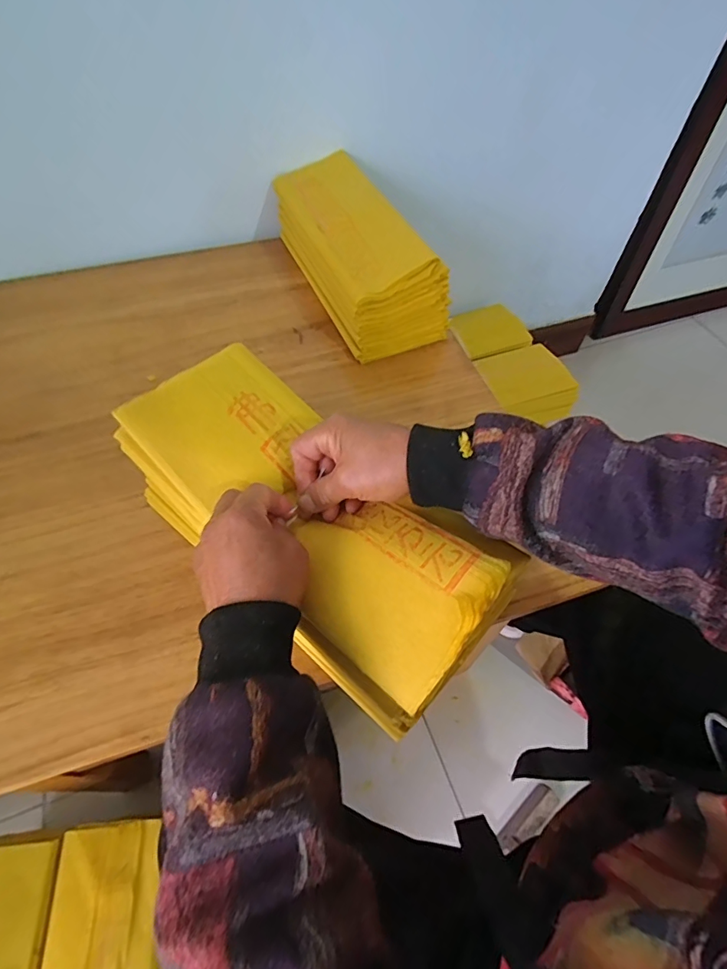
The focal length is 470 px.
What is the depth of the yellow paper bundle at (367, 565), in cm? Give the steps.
Edges: (160, 383), (461, 665)
Physical size ≈ 30.7 cm
Size in the image = √((461 - 160)² + (665 - 383)²) = 412 px
Distance from the camera = focal length × physical size / size in the image = 470 × 30.7 / 412 = 35.0 cm
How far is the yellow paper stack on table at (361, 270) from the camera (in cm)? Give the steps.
Edges: (309, 164), (422, 347)
Physical size ≈ 29.0 cm
Size in the image = √((422 - 309)² + (347 - 164)²) = 215 px
Distance from the camera = focal length × physical size / size in the image = 470 × 29.0 / 215 = 63.4 cm
